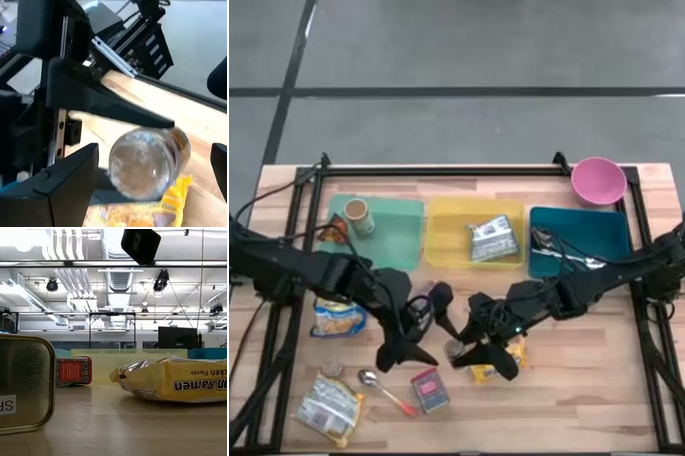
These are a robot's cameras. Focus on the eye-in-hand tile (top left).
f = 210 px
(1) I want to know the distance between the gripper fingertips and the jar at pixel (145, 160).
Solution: 0.9 centimetres
